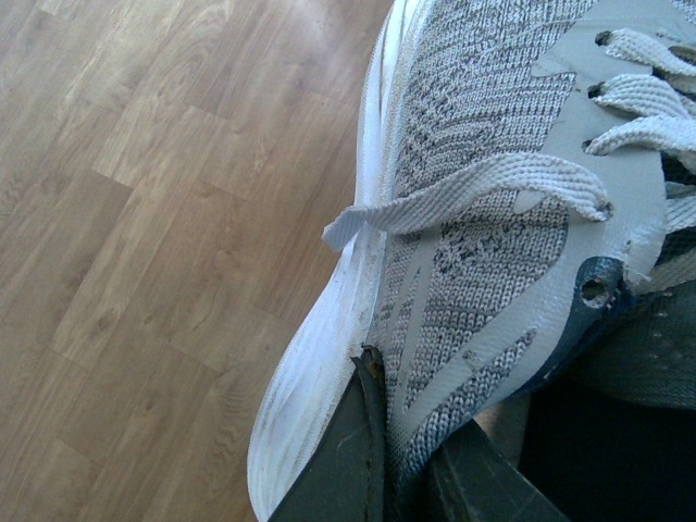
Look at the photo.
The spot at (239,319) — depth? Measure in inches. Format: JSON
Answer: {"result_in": 26.9}
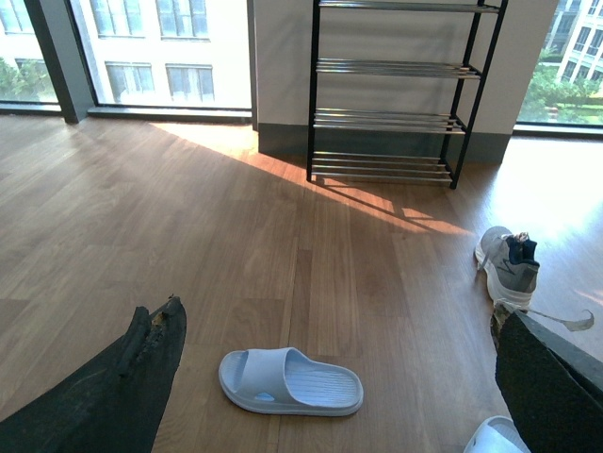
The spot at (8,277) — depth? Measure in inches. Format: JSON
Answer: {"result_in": 33.9}
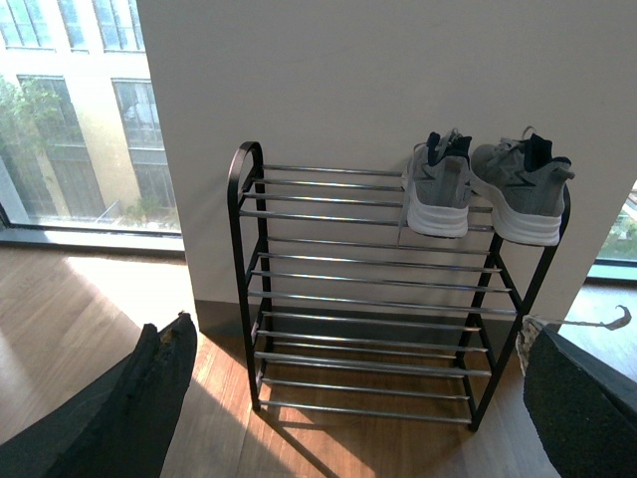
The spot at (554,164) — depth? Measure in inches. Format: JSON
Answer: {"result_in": 18.8}
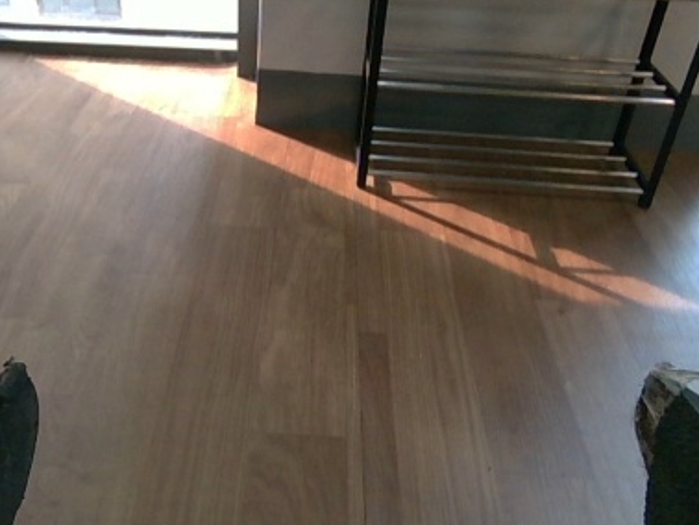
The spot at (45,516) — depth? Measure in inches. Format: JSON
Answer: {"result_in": 25.7}
